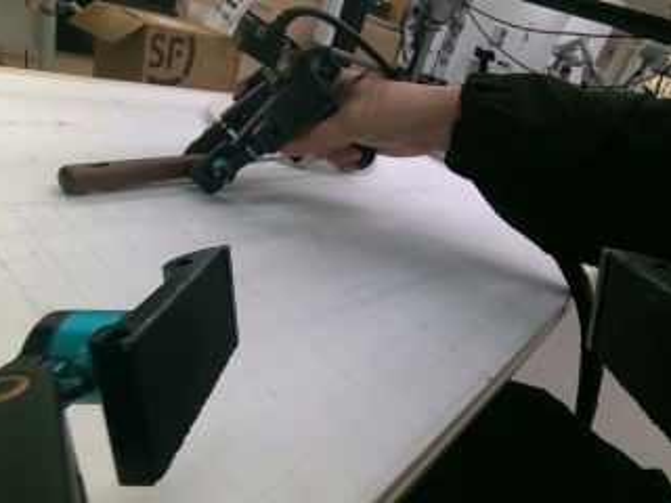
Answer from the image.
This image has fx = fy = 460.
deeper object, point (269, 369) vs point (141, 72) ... Point (141, 72)
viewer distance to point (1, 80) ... 0.434 meters
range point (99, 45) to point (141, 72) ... 0.255 meters
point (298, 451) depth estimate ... 0.183 meters
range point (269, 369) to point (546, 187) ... 0.244 meters
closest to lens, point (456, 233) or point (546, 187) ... Point (546, 187)
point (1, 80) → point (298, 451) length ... 0.449 meters
